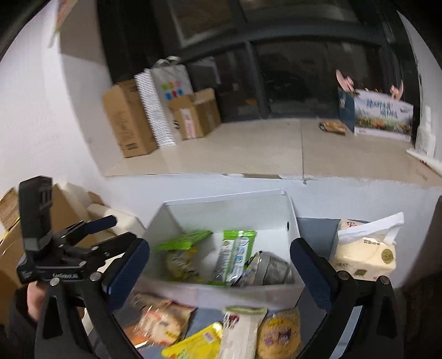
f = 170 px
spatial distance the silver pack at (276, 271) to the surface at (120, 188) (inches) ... 29.0
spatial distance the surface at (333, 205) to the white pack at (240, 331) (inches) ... 12.9
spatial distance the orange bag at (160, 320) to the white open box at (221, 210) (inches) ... 10.4
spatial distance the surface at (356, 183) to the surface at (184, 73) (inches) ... 37.2
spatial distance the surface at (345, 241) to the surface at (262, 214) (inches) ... 7.5
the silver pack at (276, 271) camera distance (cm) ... 25.9
